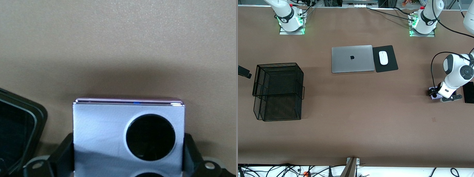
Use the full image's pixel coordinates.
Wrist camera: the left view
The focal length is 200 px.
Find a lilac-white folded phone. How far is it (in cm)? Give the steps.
Position in the image: (128, 138)
Endpoints: (73, 141), (183, 141)
Size in pixels = 183 − 73 = 110 px
Physical size ≈ 7.2 cm
Depth = focal length × physical size ÷ size in pixels = 200 × 7.2 ÷ 110 = 13.1 cm
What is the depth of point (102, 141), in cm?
13.1
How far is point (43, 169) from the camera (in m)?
0.106
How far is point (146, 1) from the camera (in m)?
0.136
